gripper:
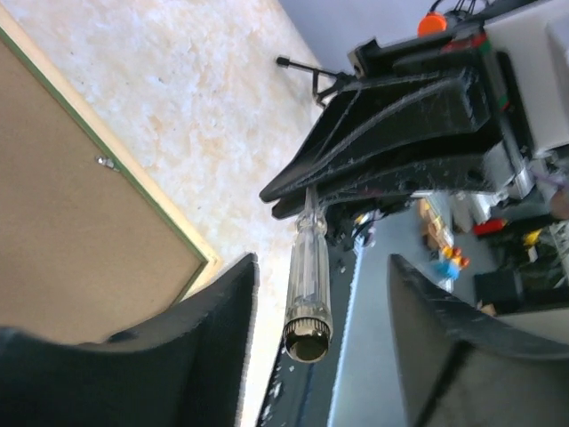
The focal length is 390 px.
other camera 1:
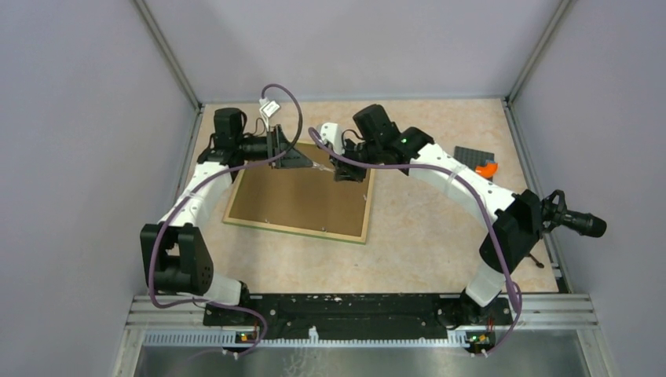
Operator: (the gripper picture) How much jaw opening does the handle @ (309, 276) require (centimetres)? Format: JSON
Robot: {"result_cm": 1.5}
